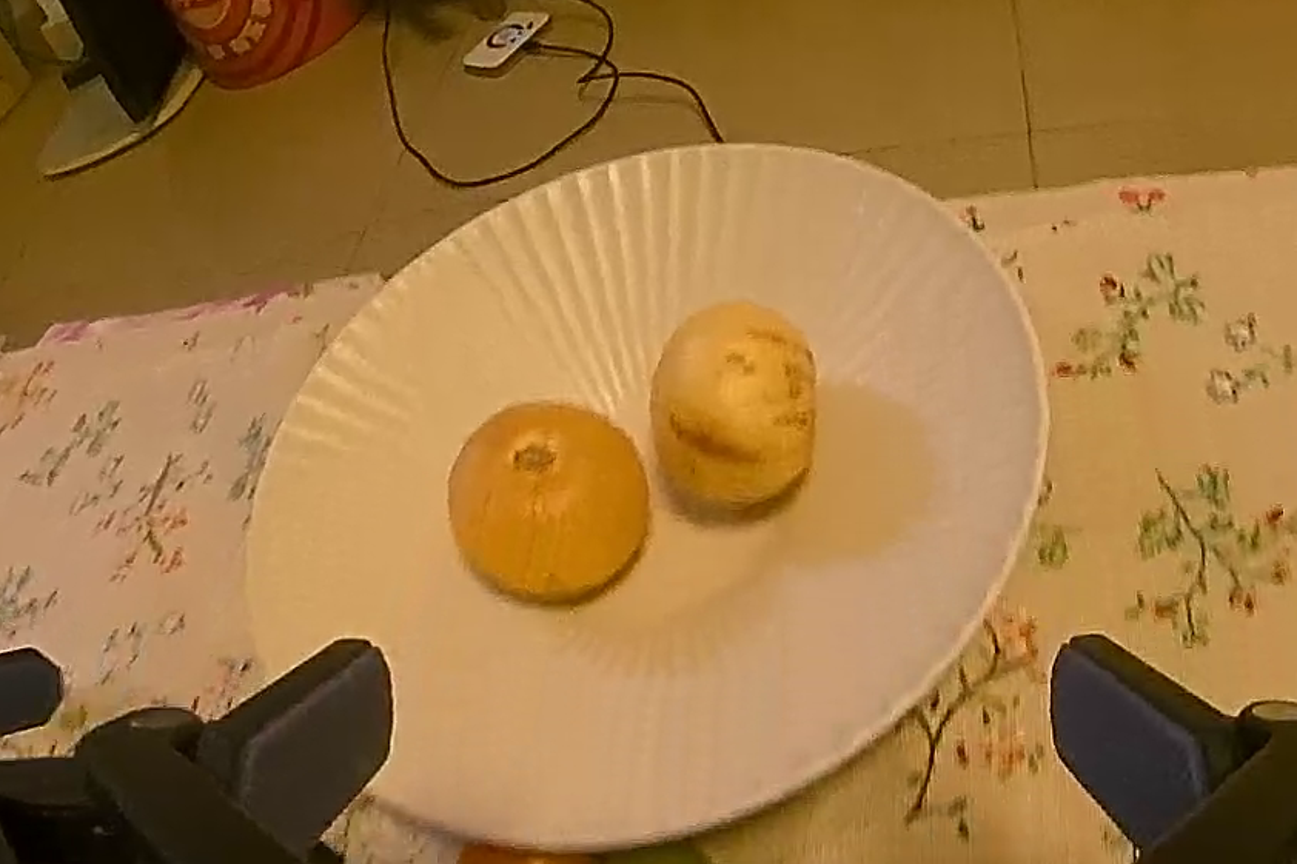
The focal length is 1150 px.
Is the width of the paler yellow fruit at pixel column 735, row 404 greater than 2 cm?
Yes
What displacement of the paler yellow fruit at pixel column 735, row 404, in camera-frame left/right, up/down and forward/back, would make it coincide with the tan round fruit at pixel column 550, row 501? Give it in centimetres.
Left: 4.5 cm, down: 2.4 cm, forward: 0.4 cm
